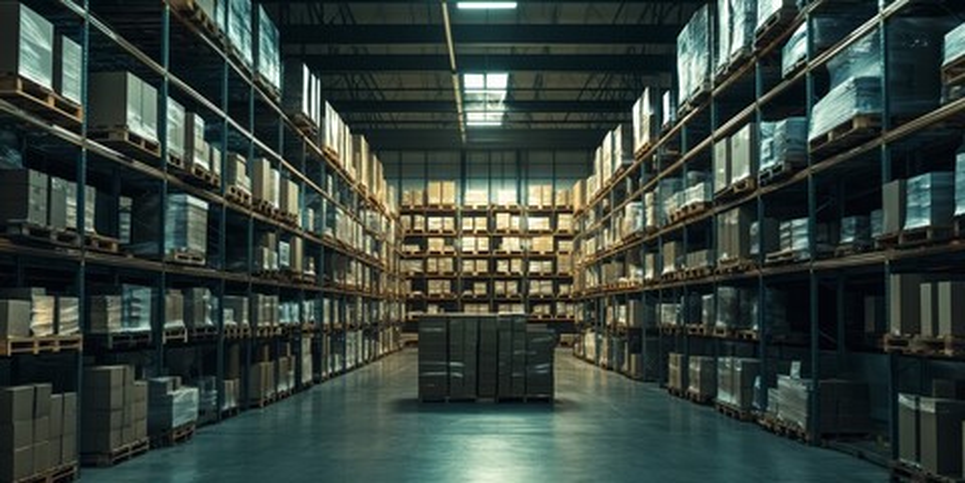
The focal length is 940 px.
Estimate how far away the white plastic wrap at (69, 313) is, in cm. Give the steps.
Edges: (66, 296), (67, 336)
True size ~ 29.1 cm
Apparent size = sqrt((67 - 66)**2 + (336 - 296)**2) = 40 px
Distance from the camera = focal length * true size / apparent size = 940 * 29.1 / 40 = 683.9 cm
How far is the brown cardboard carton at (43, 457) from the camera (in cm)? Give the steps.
Edges: (41, 440), (42, 473)
True size ~ 21.5 cm
Apparent size = sqrt((42 - 41)**2 + (473 - 440)**2) = 33 px
Distance from the camera = focal length * true size / apparent size = 940 * 21.5 / 33 = 612.4 cm
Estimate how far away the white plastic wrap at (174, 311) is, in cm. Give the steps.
Edges: (173, 288), (174, 328)
True size ~ 38.3 cm
Apparent size = sqrt((174 - 173)**2 + (328 - 288)**2) = 40 px
Distance from the camera = focal length * true size / apparent size = 940 * 38.3 / 40 = 900.0 cm
